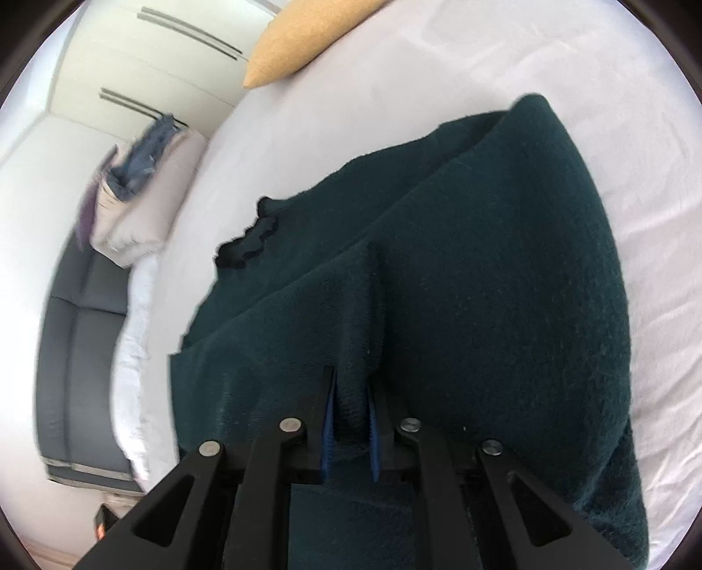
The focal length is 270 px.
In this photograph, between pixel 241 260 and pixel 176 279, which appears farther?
pixel 176 279

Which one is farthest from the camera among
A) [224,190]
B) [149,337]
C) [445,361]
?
[149,337]

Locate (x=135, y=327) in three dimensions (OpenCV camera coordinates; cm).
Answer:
(-97.0, 11.2, 89.7)

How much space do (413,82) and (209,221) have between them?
441mm

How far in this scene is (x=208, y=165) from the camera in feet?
2.531

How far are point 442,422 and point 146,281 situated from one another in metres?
1.312

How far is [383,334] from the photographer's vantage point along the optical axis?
10.7 cm

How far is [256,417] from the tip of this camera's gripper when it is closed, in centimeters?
7.9

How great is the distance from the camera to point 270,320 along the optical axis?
0.154 meters

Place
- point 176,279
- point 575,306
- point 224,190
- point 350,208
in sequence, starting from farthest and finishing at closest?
point 176,279, point 224,190, point 350,208, point 575,306

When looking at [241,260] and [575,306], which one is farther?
[241,260]

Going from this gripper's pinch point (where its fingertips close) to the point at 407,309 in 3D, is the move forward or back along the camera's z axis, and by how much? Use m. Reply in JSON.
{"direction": "back", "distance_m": 0.028}

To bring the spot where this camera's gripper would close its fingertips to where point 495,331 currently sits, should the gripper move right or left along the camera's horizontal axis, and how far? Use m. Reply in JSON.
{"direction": "right", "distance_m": 0.043}

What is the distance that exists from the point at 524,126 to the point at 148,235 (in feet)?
4.090

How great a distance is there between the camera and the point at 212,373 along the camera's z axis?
8.04 inches

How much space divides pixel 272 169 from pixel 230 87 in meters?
1.987

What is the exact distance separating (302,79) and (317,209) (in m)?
0.396

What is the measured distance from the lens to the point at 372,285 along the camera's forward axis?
11.0 centimetres

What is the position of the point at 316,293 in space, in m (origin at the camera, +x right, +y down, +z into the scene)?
(-0.018, -0.004, 0.129)

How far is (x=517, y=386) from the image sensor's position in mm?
68

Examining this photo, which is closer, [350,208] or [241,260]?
[350,208]

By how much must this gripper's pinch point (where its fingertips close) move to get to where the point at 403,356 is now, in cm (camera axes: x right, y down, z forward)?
(1.7, -1.6, -3.0)

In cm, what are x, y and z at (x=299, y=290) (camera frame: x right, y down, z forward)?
(-2.9, -0.6, 13.9)

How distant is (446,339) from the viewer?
8.9cm

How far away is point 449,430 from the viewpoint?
0.081 metres

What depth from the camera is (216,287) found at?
26.8 centimetres

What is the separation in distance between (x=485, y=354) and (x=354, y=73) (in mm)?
319
